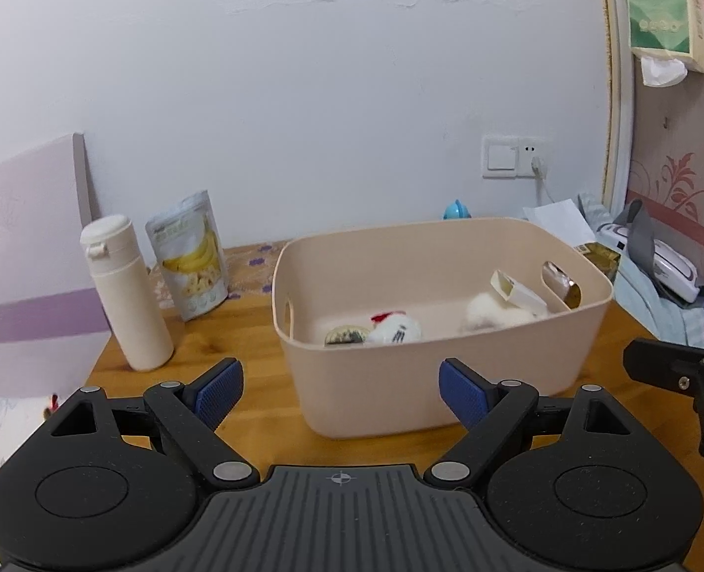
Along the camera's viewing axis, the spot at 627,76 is 0.589 meters out.
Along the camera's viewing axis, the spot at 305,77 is 0.565 meters out.
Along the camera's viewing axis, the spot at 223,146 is 0.598 meters out.
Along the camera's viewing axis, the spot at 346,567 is 0.041 meters out.
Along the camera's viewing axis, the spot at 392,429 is 0.288 meters out.
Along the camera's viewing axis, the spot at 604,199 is 0.791 meters out.
